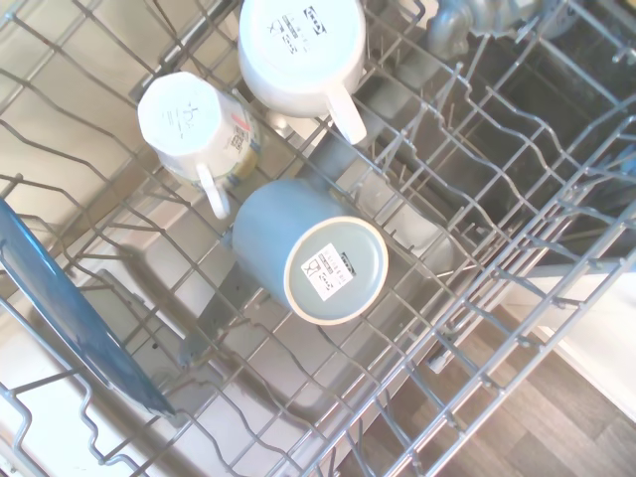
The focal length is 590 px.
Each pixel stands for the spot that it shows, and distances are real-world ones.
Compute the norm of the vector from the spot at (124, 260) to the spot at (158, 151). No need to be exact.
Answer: ~37 cm
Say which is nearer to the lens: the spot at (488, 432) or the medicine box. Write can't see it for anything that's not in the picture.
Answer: can't see it
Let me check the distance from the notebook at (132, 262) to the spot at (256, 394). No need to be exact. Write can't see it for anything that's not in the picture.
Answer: can't see it
